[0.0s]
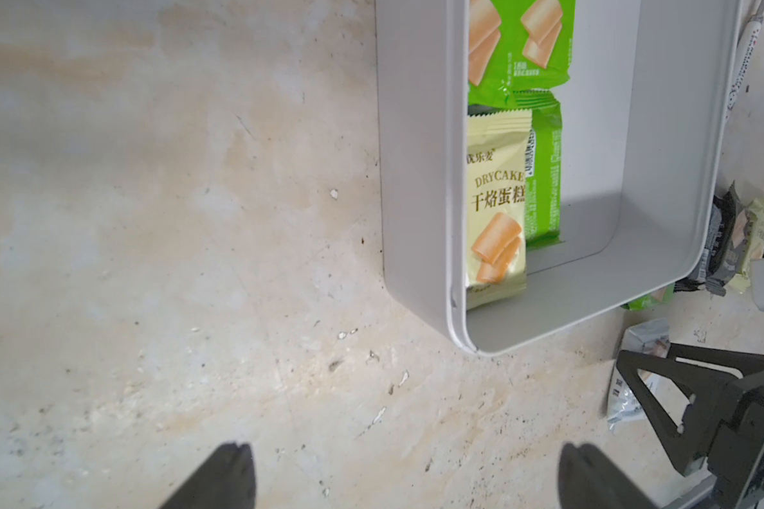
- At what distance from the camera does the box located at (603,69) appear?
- 25.6 centimeters
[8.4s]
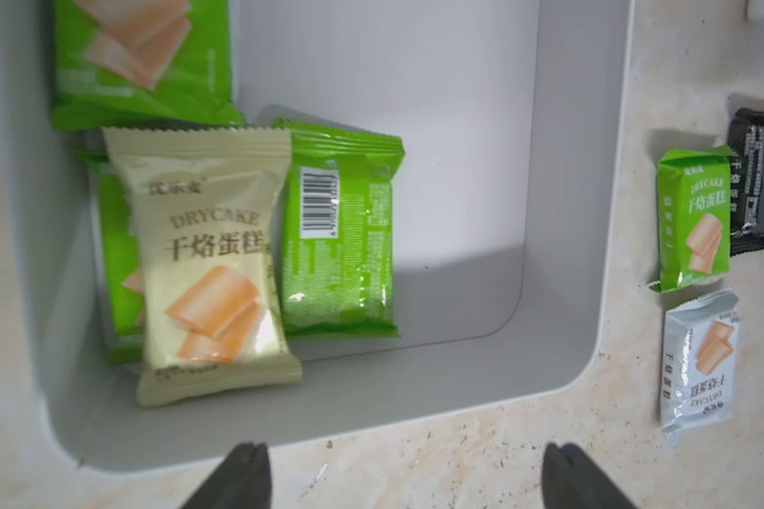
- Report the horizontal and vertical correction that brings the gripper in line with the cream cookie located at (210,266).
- 5.8 centimeters to the left, then 0.8 centimeters up
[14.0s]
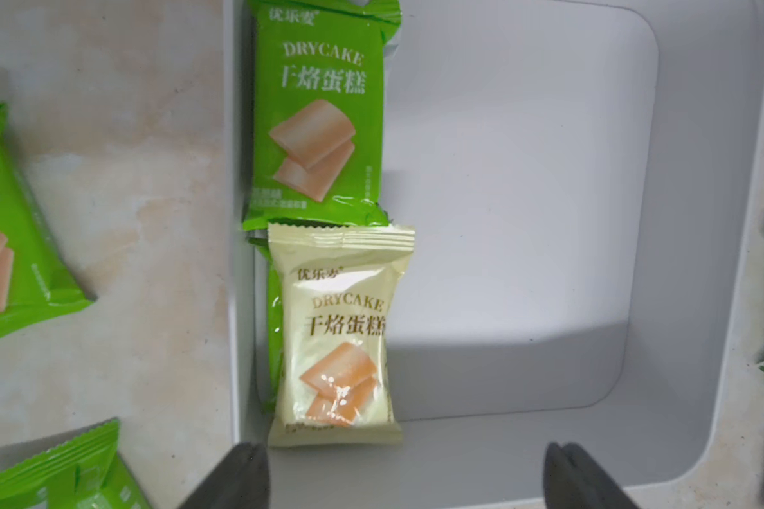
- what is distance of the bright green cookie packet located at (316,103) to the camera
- 14.6 centimeters
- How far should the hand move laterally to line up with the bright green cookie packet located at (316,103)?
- 2.4 centimeters to the left
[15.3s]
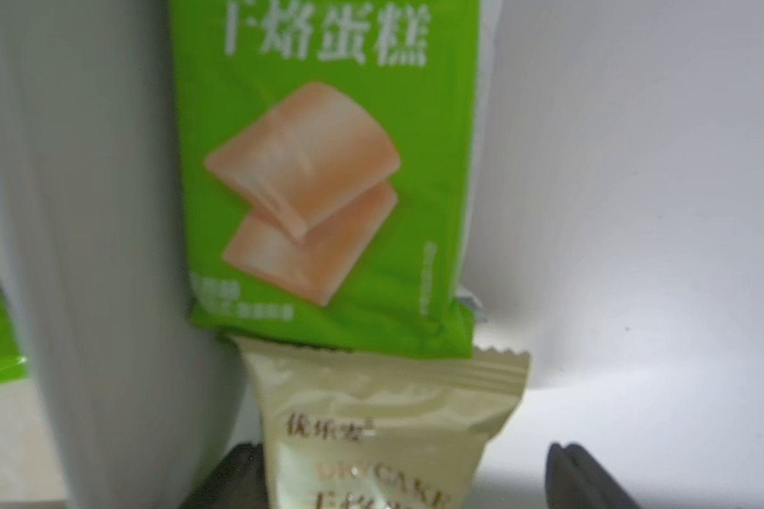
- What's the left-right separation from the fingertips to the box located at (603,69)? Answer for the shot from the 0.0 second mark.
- 12.7 centimeters to the right
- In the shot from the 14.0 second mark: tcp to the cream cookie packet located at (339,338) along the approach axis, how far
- 6.0 centimeters
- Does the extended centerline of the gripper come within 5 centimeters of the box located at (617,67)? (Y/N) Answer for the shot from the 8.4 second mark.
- N
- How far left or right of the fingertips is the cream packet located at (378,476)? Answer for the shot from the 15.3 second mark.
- 0.2 centimeters to the left
